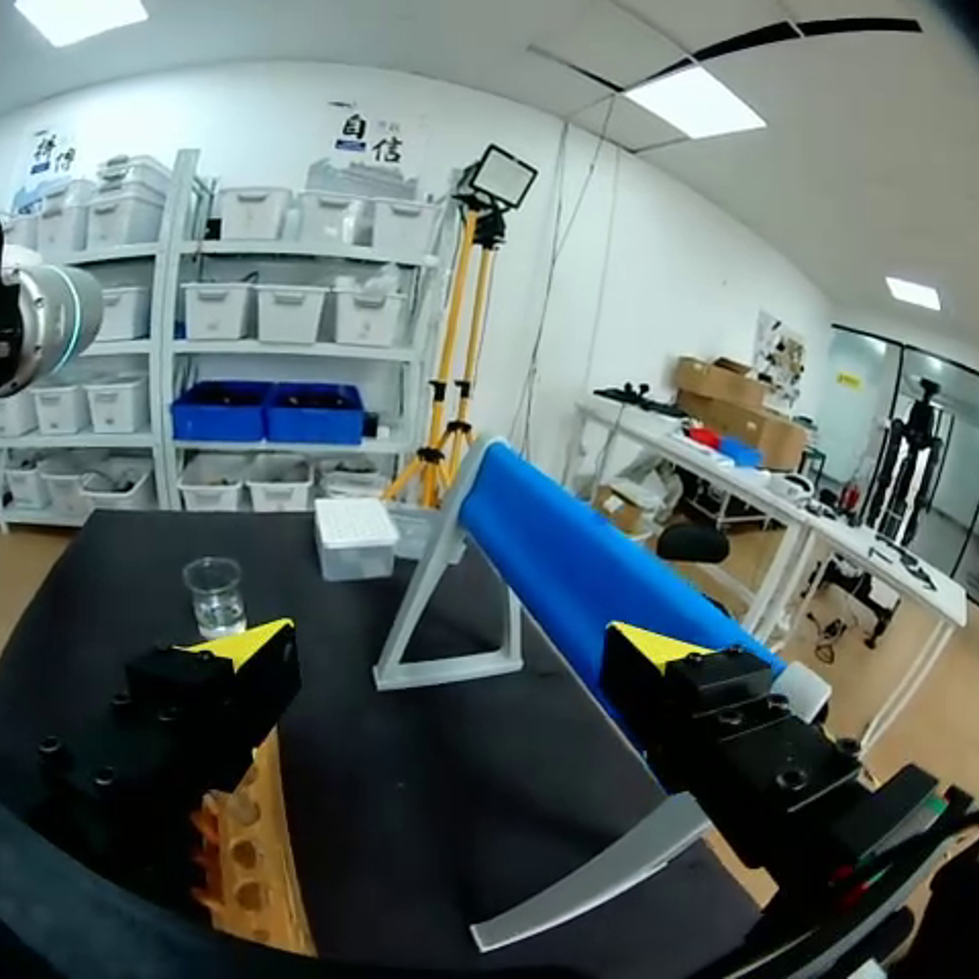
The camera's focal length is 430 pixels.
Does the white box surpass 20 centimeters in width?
no

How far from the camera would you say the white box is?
57.1 centimeters

